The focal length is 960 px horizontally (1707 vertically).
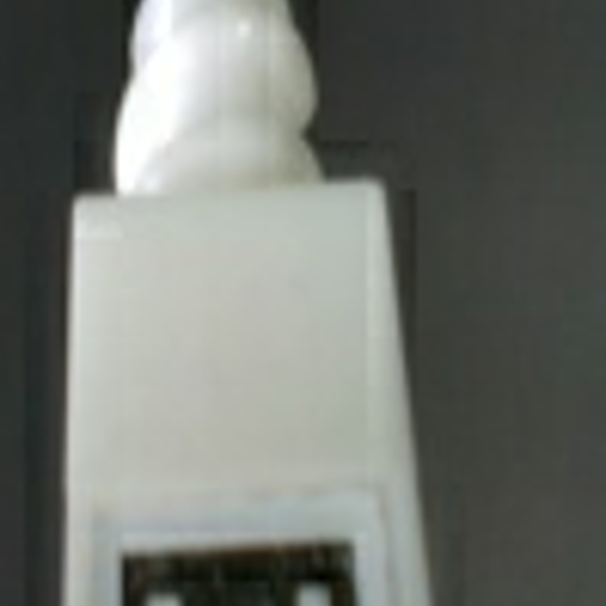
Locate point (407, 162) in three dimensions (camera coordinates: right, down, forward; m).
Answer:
(0.020, -0.015, 0.189)

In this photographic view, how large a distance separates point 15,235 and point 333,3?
0.066 metres

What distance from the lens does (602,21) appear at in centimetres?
19.2

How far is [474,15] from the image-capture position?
0.188 meters

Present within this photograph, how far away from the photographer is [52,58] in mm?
178

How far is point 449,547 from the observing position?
19.8 cm

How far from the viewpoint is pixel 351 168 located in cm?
18.8

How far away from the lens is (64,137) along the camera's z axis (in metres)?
0.180

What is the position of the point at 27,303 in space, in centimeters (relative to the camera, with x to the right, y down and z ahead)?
(-5.3, 0.0, 18.2)

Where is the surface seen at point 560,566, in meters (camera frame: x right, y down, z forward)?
(0.051, 0.029, 0.202)

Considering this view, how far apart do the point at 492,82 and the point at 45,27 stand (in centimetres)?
8.5

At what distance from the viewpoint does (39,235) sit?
181 millimetres

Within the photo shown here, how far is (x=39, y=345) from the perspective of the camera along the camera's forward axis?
183 mm

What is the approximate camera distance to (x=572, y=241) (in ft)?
0.641
